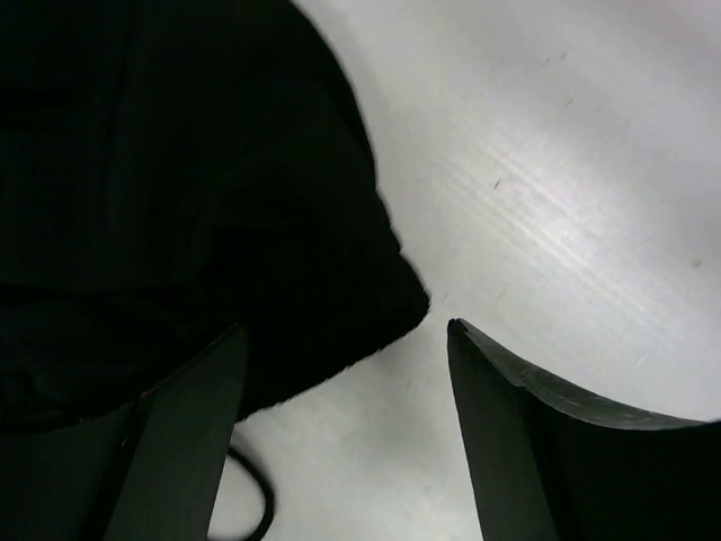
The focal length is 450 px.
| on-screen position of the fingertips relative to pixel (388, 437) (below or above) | Above |
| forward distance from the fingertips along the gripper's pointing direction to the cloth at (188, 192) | 4.0cm |
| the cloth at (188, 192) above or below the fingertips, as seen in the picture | Above |
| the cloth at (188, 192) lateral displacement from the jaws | Left: 5.5cm |
